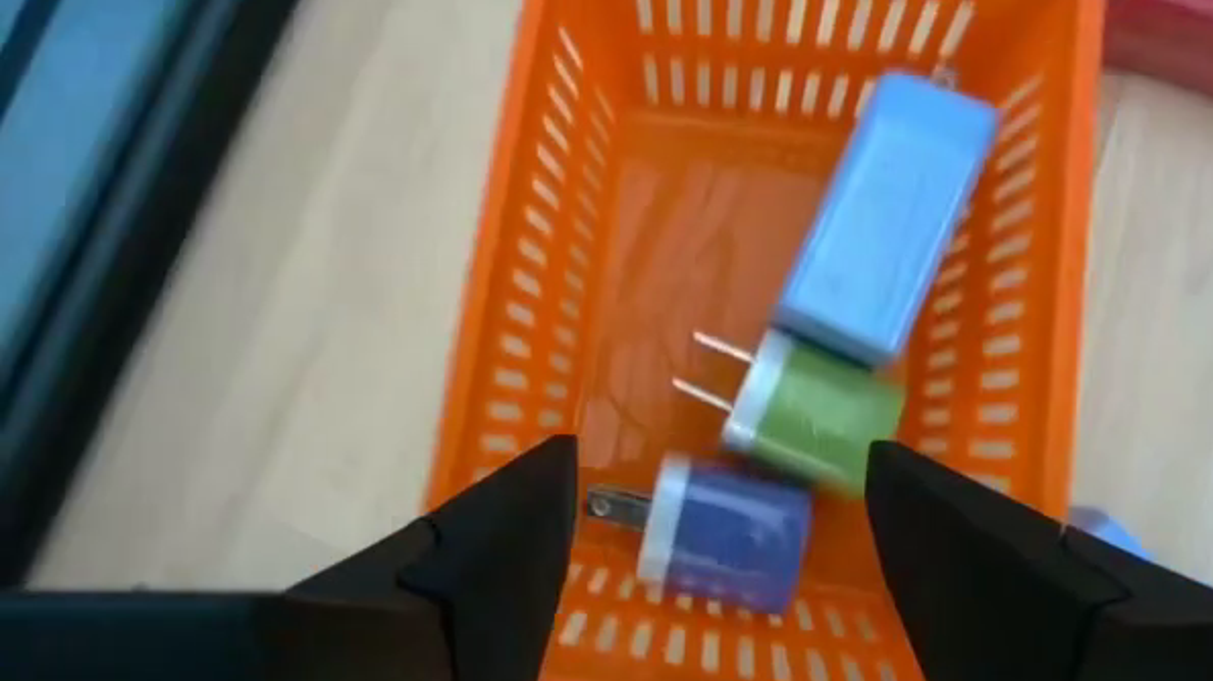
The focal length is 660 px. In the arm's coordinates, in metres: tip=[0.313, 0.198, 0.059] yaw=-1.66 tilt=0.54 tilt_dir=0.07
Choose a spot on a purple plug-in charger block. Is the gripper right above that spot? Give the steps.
Purple plug-in charger block: pixel (739, 539)
Spot straight below the gripper: (720, 468)
Offset right in the picture ~ 0.003 m
Offset up in the picture ~ -0.015 m
Picture right, in the arm's axes = (cos(yaw), sin(yaw)) = (cos(-1.66), sin(-1.66)) = (-0.089, -0.996)
Picture up, in the arm's axes = (-sin(yaw), cos(yaw)) = (0.996, -0.089)
Move = offset right * picture right + offset up * picture up = 0.003 * (-0.089, -0.996) + (-0.015) * (0.996, -0.089) = (-0.015, -0.002) m
Goal = tip + move = (0.313, 0.198) + (-0.015, -0.002) = (0.298, 0.196) m
Distance to move = sqrt((-0.015)**2 + (-0.002)**2) = 0.015 m
Lined up (within 0.02 m)? 0.015 < 0.02, so yes
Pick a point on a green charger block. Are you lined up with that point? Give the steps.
Green charger block: pixel (820, 404)
Spot straight below the gripper: (720, 468)
Offset right in the picture ~ 0.021 m
Offset up in the picture ~ 0.013 m
Picture right, in the arm's axes = (cos(yaw), sin(yaw)) = (cos(-1.66), sin(-1.66)) = (-0.089, -0.996)
Picture up, in the arm's axes = (-sin(yaw), cos(yaw)) = (0.996, -0.089)
Move = offset right * picture right + offset up * picture up = 0.021 * (-0.089, -0.996) + 0.013 * (0.996, -0.089) = (0.011, -0.022) m
Goal = tip + move = (0.313, 0.198) + (0.011, -0.022) = (0.324, 0.176) m
Distance to move = sqrt(0.011**2 + (-0.022)**2) = 0.025 m
Lined up (within 0.02 m)? 0.025 >= 0.02, so no
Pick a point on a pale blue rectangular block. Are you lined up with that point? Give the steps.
Pale blue rectangular block: pixel (879, 219)
Spot straight below the gripper: (720, 468)
Offset right in the picture ~ 0.033 m
Offset up in the picture ~ 0.049 m
Picture right, in the arm's axes = (cos(yaw), sin(yaw)) = (cos(-1.66), sin(-1.66)) = (-0.089, -0.996)
Picture up, in the arm's axes = (-sin(yaw), cos(yaw)) = (0.996, -0.089)
Move = offset right * picture right + offset up * picture up = 0.033 * (-0.089, -0.996) + 0.049 * (0.996, -0.089) = (0.046, -0.037) m
Goal = tip + move = (0.313, 0.198) + (0.046, -0.037) = (0.359, 0.161) m
Distance to move = sqrt(0.046**2 + (-0.037)**2) = 0.059 m
Lined up (within 0.02 m)? 0.059 >= 0.02, so no
